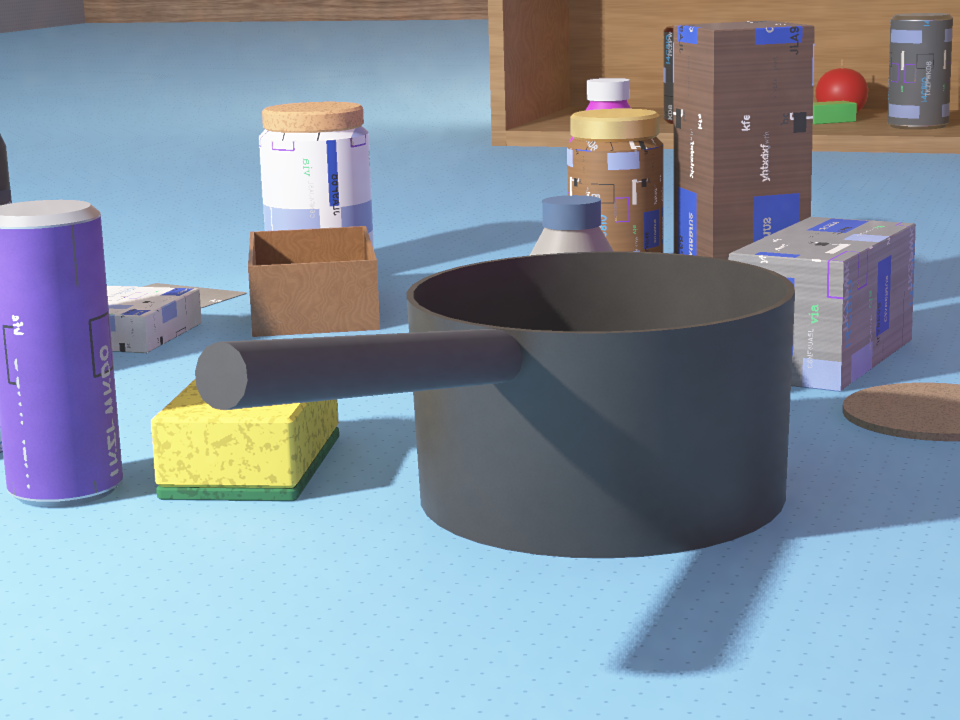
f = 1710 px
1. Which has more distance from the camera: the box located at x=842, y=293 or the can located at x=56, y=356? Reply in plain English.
The box is further.
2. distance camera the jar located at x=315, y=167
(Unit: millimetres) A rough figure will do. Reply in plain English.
About 1216 mm from the camera.
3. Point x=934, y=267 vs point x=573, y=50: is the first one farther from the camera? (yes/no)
no
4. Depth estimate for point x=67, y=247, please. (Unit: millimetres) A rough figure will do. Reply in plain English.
Maybe 752 mm.
